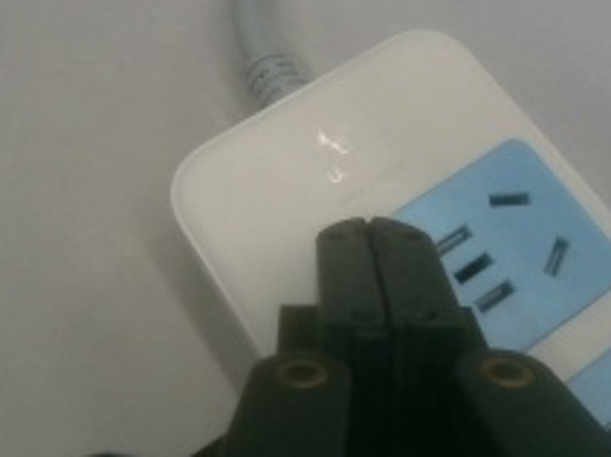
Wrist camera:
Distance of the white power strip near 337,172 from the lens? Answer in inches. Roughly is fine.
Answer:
5 in
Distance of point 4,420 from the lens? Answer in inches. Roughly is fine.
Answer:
5 in
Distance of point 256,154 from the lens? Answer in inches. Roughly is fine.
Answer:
5 in
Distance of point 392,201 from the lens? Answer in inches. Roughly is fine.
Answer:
5 in
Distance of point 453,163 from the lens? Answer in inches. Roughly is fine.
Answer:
5 in
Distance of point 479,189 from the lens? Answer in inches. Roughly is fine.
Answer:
5 in
